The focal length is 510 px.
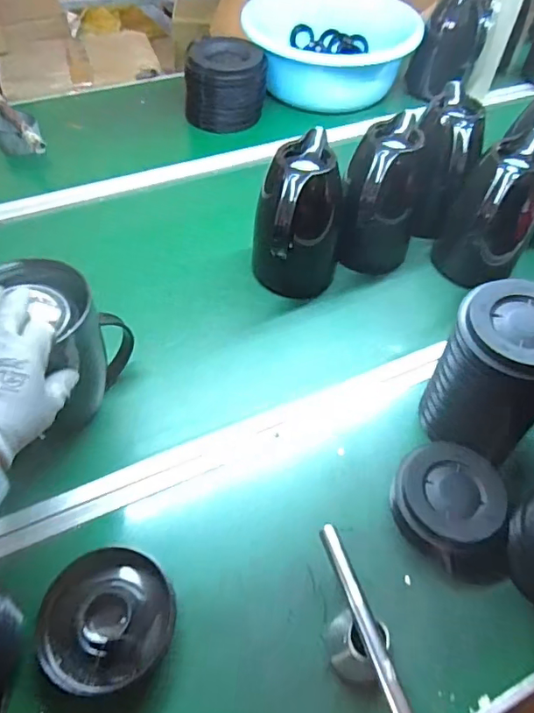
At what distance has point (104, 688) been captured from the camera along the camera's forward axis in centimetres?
44.7

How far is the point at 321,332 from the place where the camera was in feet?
2.35

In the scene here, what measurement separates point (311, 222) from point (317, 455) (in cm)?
30.7

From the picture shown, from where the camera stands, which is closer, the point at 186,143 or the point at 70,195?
the point at 70,195

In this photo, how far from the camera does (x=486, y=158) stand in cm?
70.1

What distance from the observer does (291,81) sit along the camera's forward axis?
1.10 metres

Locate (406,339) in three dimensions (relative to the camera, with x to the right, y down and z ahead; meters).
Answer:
(0.196, -0.024, 0.716)

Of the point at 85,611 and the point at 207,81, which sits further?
the point at 207,81

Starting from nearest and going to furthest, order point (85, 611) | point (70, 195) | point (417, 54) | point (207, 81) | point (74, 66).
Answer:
point (85, 611) → point (70, 195) → point (207, 81) → point (417, 54) → point (74, 66)

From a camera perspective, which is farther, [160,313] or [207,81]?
[207,81]

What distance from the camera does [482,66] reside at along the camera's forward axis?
1.09 metres

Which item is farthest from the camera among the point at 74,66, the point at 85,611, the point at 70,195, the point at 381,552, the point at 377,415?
the point at 74,66

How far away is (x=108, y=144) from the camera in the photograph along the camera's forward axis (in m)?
1.08

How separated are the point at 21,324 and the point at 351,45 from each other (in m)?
1.12

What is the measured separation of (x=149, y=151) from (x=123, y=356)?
638mm

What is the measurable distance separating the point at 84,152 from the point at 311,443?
820 mm

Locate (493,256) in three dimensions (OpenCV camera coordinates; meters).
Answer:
(0.336, -0.149, 0.756)

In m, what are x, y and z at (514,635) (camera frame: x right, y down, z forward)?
(0.248, 0.279, 0.512)

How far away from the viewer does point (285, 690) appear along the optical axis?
1.580ft

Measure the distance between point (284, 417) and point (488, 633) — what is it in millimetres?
313

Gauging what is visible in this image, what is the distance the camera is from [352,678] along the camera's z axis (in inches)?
19.02

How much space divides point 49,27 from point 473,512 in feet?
5.81

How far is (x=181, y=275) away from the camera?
2.511 feet
